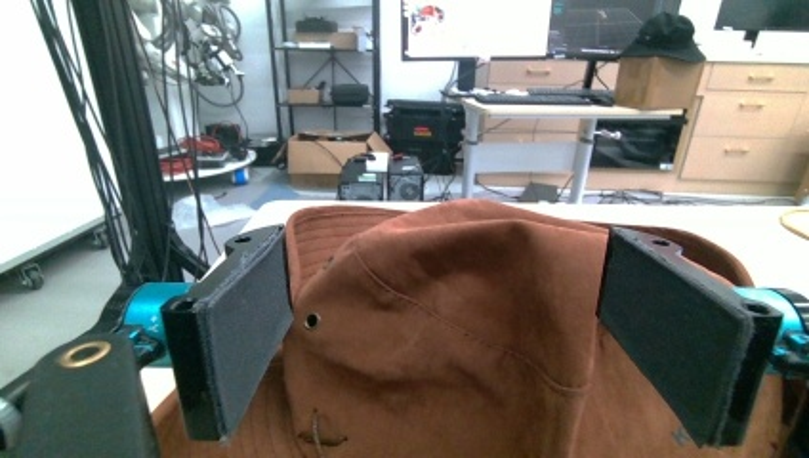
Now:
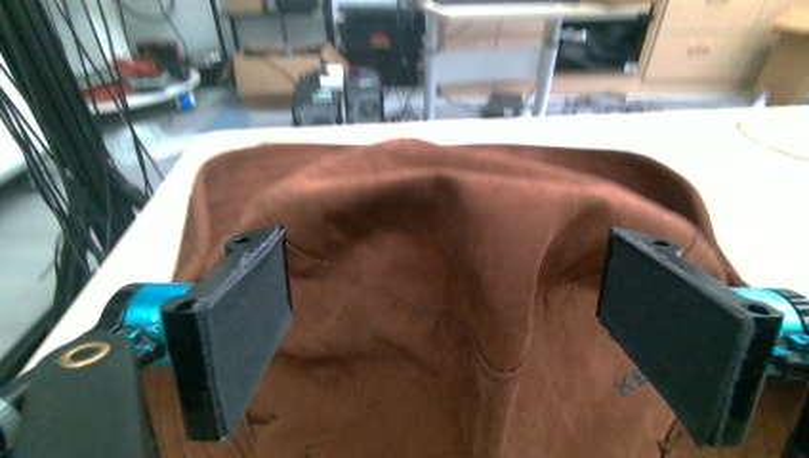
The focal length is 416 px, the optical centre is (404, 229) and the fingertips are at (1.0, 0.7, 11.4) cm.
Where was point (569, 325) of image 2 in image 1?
[623, 371]
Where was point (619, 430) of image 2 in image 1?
out of view
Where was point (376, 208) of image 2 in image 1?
[456, 250]
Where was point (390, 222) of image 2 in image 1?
[466, 263]
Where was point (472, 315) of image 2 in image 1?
[538, 343]
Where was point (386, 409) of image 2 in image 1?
[451, 436]
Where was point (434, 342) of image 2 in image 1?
[500, 372]
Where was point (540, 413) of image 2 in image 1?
[599, 451]
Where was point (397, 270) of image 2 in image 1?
[470, 304]
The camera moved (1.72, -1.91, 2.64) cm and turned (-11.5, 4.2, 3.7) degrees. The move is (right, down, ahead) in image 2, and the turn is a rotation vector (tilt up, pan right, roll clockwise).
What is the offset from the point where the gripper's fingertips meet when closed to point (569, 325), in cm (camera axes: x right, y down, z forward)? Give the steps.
Same point in image 1: (623, 371)
Lens distortion: small
Without the rotation = (623, 371) rotated by (11.5, -4.2, -3.7) degrees = (583, 267)
Disparity in y = 267 − 325 = -58 px
Pixels from centre = 267 − 229 = 38 px
Depth = (focal length × move down − pixels from centre × move ahead) / disparity = (416 × (-1.91) − 38 × 2.64) / (-58) = (-794.56 − 100.32) / (-58) = -894.88 / (-58) = 15.4 cm
Right of the camera = (x − centre x) × depth / focal length = (569 − 404) × 15.4 / 416 = 6.1 cm
Down from the camera = (y − centre y) × depth / focal length = (325 − 229) × 15.4 / 416 = 3.6 cm
From the fingertips = (right, down, depth) − fingertips = (6.1, 3.6, 15.4) − (1.0, 0.7, 11.4) = (5.1, 2.9, 4.0) cm
Between the fingers? no
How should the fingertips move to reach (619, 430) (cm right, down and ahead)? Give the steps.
Same point in image 1: out of view, so can't triangulate
Depth by eye ≈ 14.6 cm
Right of the camera ≈ 7.6 cm
Down from the camera ≈ 7.2 cm
From the fingertips = (right, down, depth) − fingertips = (7.6, 7.2, 14.6) − (1.0, 0.7, 11.4) = (6.6, 6.5, 3.2) cm
Between the fingers? no
